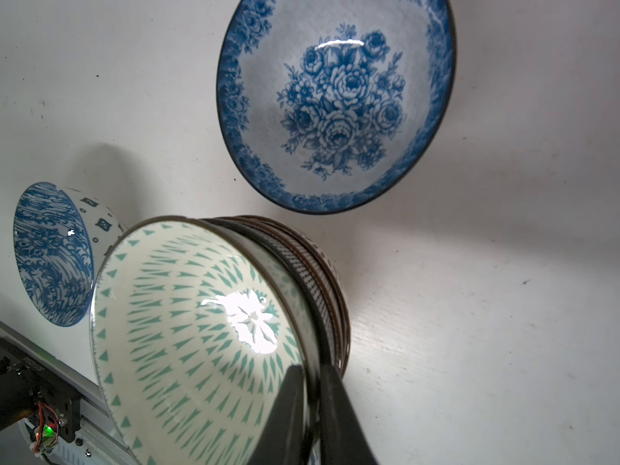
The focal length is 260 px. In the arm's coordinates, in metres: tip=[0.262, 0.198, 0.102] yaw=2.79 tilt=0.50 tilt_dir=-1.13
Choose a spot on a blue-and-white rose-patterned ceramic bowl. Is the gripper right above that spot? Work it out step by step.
Blue-and-white rose-patterned ceramic bowl: pixel (335, 83)
Spot straight below the gripper: (356, 293)
Error right in the image ≈ -0.015 m
Error up in the image ≈ 0.128 m
Image right, in the arm's axes = (cos(yaw), sin(yaw)) = (cos(2.79), sin(2.79)) = (-0.939, 0.344)
Image up, in the arm's axes = (-sin(yaw), cos(yaw)) = (-0.344, -0.939)
Move = error right · image right + error up · image up = -0.015 · (-0.939, 0.344) + 0.128 · (-0.344, -0.939) = (-0.030, -0.125) m
Goal = tip + move = (0.262, 0.198) + (-0.030, -0.125) = (0.232, 0.073) m
Length of the move = √((-0.030)² + (-0.125)²) = 0.129 m
Lined up (within 0.02 m)? 0.129 ≥ 0.02, so no
